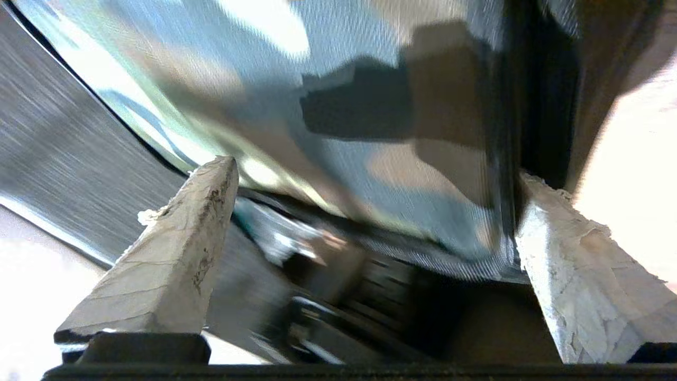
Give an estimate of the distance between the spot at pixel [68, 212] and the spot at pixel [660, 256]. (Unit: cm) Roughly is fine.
76

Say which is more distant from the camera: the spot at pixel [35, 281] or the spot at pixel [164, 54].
spot at pixel [35, 281]

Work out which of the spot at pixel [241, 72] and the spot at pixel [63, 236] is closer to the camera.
spot at pixel [241, 72]

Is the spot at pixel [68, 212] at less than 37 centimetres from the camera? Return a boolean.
False

